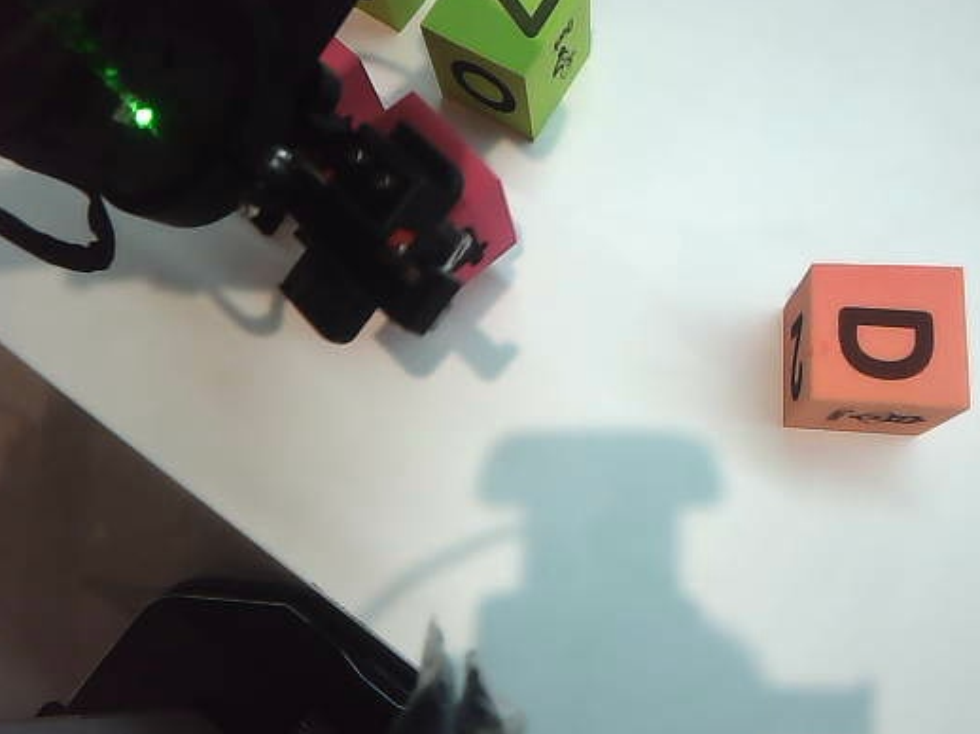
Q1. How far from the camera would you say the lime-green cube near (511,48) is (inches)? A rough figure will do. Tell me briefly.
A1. 13 inches, roughly.

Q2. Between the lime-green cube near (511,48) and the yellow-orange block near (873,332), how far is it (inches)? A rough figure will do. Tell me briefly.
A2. About 7 inches apart.

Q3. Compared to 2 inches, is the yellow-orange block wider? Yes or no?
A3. Yes

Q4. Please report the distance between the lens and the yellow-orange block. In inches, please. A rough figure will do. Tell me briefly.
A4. That's 12 inches.

